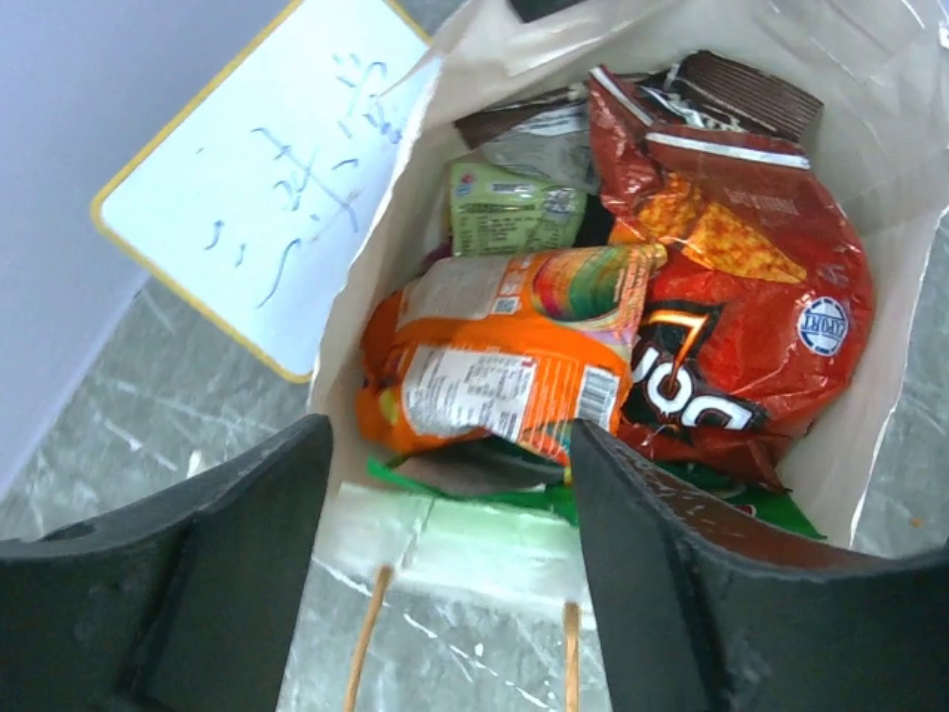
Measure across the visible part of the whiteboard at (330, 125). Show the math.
Actual size ≈ 29.4 cm
Opposite edges: (190, 302), (409, 26)
Size in pixels = √((409 − 190)² + (302 − 26)²) = 352 px
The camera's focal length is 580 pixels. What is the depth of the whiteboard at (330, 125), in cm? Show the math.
Depth = focal length × actual size ÷ size in pixels = 580 × 29.4 ÷ 352 = 48.4 cm
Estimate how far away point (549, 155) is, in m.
0.292
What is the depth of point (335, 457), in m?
0.271
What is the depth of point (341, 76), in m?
0.477
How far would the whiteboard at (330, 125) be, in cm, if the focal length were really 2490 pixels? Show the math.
Depth = focal length × actual size ÷ size in pixels = 2490 × 29.4 ÷ 352 = 208.0 cm
